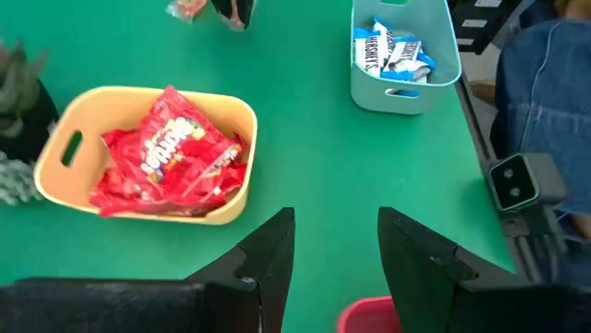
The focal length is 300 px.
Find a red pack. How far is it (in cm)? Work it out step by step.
Position in the image: (177, 170)
Endpoints: (110, 151), (242, 150)
Apparent span = √((242 - 110)² + (151 - 150)²) = 132 px
Actual span ≈ 11.3 cm
Distance = focal length · actual span / apparent span = 300 · 11.3 / 132 = 25.7 cm
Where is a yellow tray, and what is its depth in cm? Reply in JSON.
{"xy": [109, 107], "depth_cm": 25.6}
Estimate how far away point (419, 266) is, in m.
0.072
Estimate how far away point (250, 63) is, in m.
0.354
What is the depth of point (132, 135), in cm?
25.5
